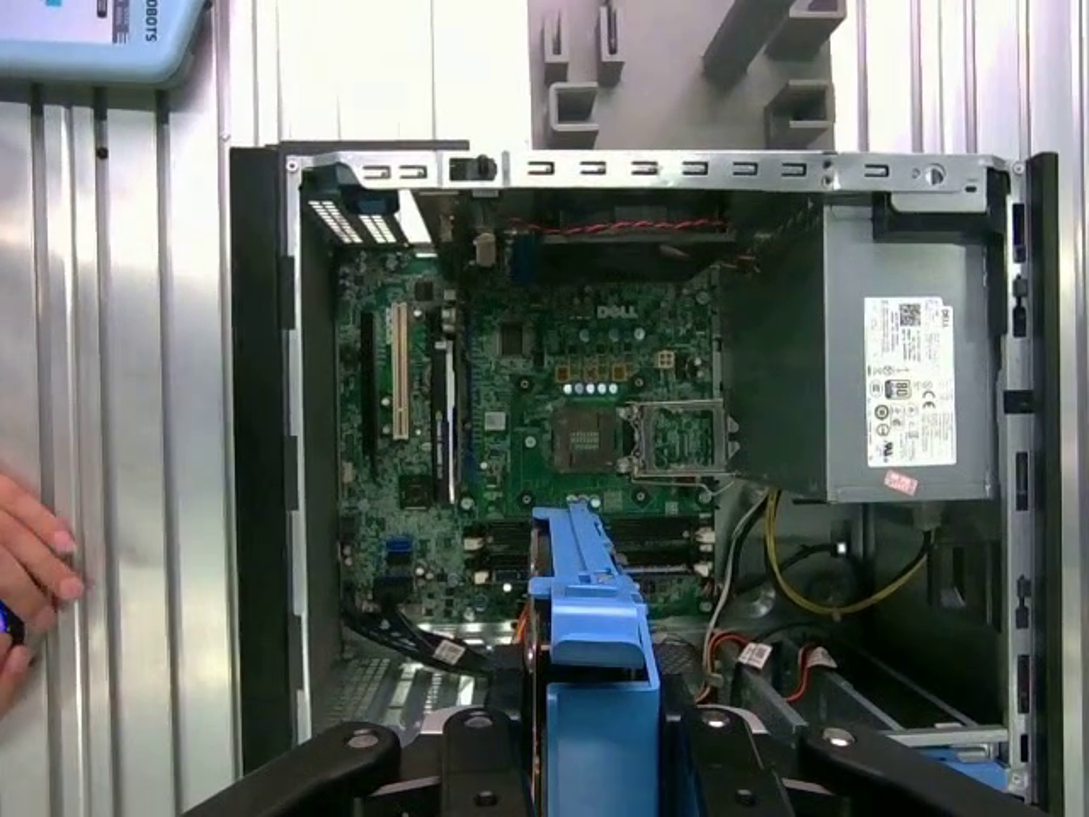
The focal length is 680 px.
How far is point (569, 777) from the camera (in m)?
0.126
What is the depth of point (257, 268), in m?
0.278
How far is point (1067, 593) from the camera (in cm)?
29.8
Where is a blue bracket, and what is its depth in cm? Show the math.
Position in the image: (603, 714)
Opposite edges: (552, 664), (652, 656)
Span in the image = sqrt((652 - 552)^2 + (664 - 656)^2) = 100 px
Actual span ≈ 2.0 cm
Distance = focal length * actual span / span in the image = 680 * 2.0 / 100 = 13.6 cm
